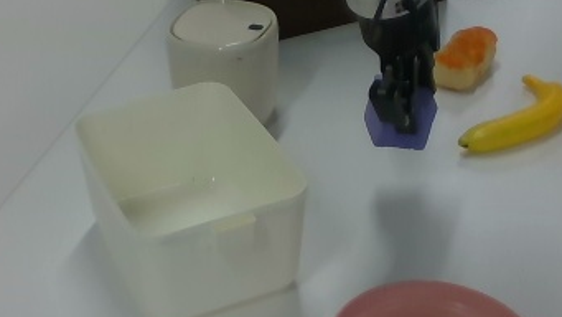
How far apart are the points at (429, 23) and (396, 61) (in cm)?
4.9
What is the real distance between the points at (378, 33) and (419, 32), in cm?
4.0
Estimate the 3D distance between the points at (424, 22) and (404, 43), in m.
0.03
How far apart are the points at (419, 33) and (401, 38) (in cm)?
1.9
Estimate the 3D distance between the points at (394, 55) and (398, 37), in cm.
2.5
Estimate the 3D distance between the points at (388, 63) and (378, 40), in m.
0.03
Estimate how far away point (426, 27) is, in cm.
98.4
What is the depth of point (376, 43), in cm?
100.0
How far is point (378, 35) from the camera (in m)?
0.99
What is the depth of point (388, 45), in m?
0.99
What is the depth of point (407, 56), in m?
1.02
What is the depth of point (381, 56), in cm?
101.1
